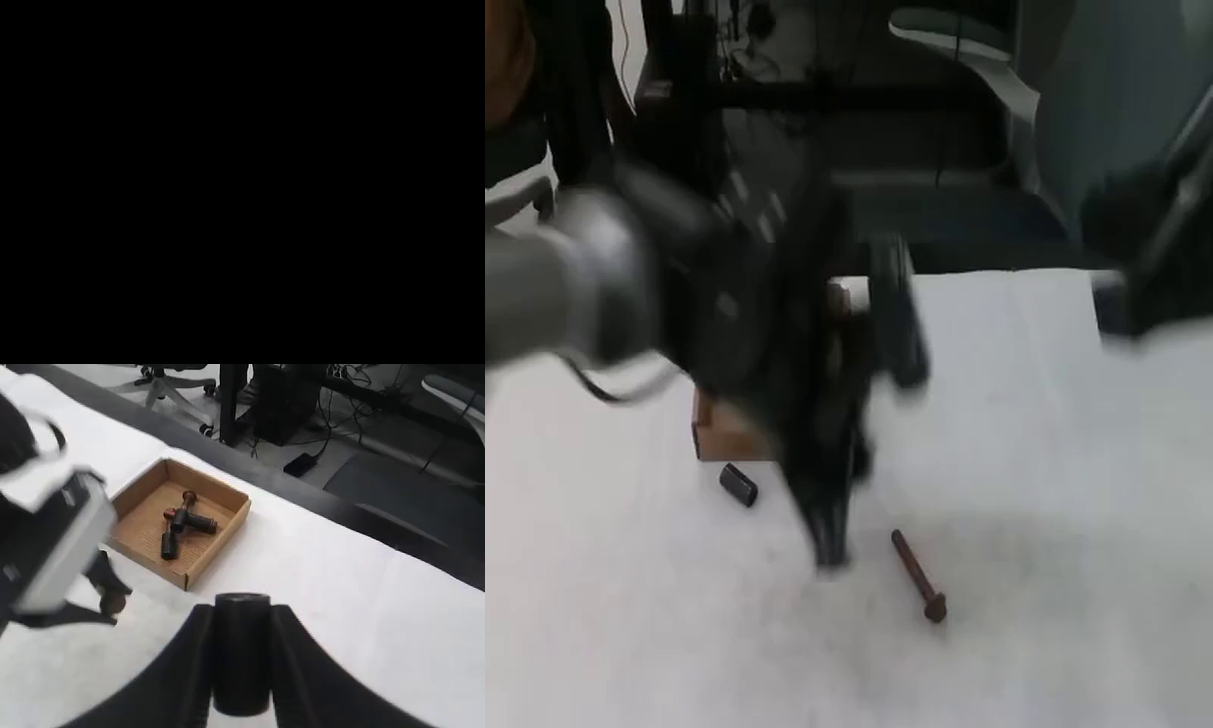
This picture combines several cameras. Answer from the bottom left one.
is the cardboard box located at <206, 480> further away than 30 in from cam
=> No
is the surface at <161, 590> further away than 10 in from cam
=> Yes
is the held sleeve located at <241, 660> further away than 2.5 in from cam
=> Yes
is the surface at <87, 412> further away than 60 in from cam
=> No
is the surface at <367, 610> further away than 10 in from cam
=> Yes
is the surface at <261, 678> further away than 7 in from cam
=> No
